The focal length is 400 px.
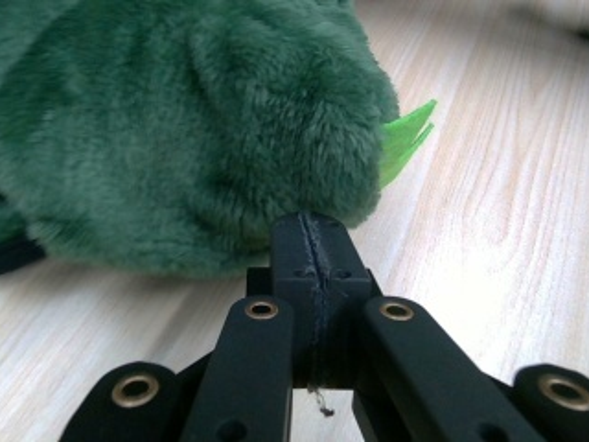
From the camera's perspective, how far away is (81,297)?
134 mm

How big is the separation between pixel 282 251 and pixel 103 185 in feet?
0.210

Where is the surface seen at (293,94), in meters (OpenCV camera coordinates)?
(0.000, -0.035, 0.111)

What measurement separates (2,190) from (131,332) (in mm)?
59

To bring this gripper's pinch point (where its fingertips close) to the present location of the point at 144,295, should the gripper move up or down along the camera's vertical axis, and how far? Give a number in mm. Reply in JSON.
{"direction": "down", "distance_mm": 19}

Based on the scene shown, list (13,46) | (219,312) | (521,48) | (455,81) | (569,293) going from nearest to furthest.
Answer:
(13,46) < (219,312) < (569,293) < (455,81) < (521,48)

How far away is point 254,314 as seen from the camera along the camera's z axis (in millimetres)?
71

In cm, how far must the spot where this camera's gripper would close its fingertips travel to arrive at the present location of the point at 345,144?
3.1

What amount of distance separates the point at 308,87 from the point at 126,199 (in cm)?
6.3

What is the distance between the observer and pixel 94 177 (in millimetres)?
115

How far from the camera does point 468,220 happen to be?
0.175 m

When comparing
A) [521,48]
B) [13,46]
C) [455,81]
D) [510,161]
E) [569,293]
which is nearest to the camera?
[13,46]

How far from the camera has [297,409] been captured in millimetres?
118

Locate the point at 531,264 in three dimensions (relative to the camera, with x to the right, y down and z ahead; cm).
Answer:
(9.6, 1.8, 16.9)

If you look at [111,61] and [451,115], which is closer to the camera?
[111,61]

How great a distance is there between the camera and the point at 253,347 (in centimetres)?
6.2

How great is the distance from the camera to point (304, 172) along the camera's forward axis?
10.6 centimetres

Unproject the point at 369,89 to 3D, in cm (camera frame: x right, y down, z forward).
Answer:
(1.8, -3.1, 9.7)

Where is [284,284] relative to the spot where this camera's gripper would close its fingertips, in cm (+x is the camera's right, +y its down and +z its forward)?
(-0.4, 0.5, -3.6)

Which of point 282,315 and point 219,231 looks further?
point 219,231

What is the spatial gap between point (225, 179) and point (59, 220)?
5.1 cm

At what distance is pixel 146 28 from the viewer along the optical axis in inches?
4.42

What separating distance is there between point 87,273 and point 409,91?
0.574ft

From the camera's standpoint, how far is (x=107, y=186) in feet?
0.382

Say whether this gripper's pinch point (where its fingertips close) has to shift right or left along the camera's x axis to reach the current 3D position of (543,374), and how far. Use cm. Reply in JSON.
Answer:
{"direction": "right", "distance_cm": 3.4}

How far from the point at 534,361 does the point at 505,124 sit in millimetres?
118

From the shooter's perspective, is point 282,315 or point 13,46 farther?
point 13,46
